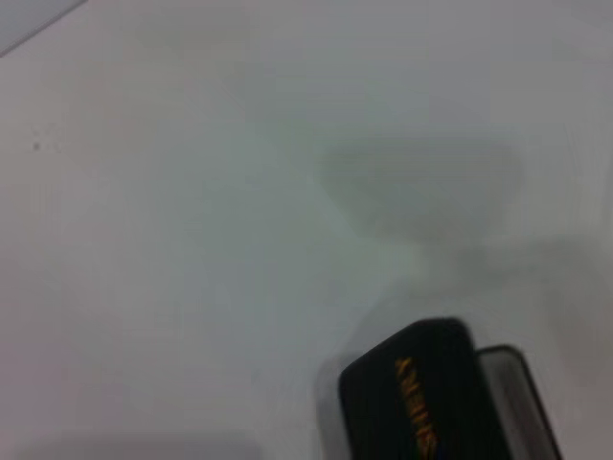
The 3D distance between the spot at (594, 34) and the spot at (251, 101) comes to 26 centimetres.
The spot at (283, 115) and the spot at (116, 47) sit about 14 centimetres from each other.
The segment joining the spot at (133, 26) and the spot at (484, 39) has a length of 27 centimetres.
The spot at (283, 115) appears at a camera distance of 42 centimetres.
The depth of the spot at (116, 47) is 45 centimetres.
